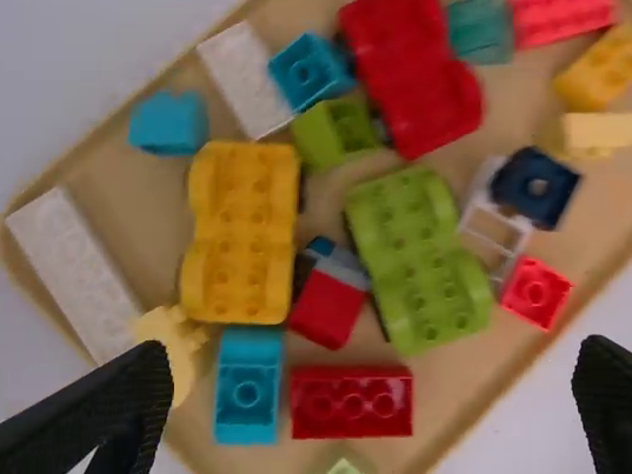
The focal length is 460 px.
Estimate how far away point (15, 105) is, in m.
0.265
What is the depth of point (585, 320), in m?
0.282
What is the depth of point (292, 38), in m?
0.280
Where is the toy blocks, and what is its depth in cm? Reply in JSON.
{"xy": [352, 402], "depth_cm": 24.6}
